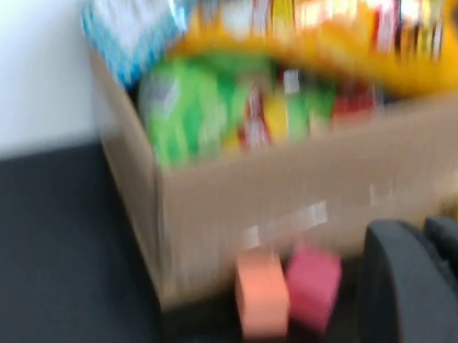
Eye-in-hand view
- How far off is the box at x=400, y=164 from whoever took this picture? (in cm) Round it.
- 52 cm.
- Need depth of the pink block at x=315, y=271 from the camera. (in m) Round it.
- 0.54 m.
